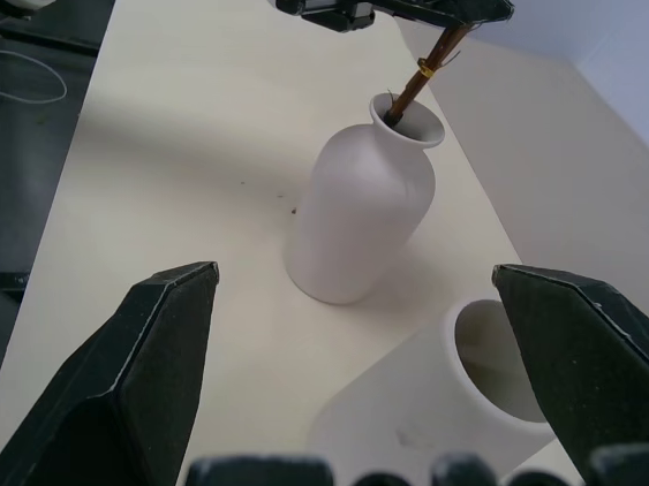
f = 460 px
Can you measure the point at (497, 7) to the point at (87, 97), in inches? 13.9
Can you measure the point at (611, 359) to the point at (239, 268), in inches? 11.2
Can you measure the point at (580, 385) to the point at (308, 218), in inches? 9.0
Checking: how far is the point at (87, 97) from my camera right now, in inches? 15.6
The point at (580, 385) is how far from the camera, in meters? 0.074
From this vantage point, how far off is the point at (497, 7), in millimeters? 185
